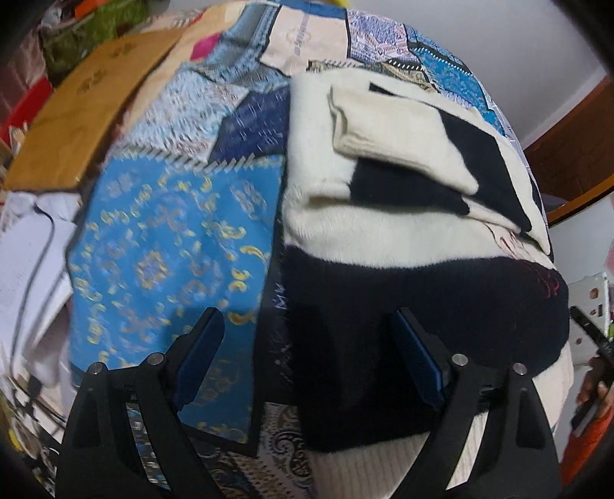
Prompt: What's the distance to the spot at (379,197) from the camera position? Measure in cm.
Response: 14.3

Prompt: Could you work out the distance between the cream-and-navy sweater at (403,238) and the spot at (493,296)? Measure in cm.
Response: 7.2

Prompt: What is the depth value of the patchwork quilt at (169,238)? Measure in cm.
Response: 15.8

